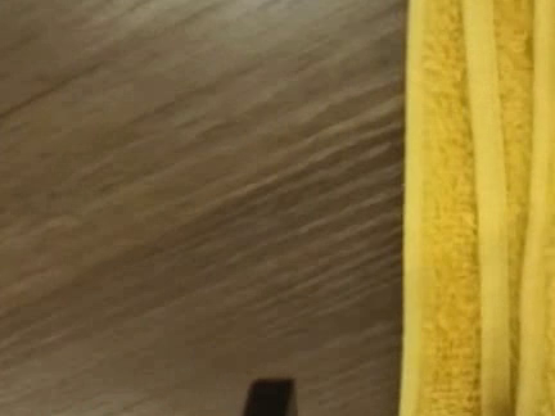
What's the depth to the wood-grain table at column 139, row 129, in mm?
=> 254 millimeters
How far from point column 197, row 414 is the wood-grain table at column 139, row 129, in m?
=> 0.08 meters
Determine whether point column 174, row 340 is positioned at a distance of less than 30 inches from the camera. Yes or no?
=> yes
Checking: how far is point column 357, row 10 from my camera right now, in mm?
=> 230 millimeters
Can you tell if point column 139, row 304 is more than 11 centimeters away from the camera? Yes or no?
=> yes
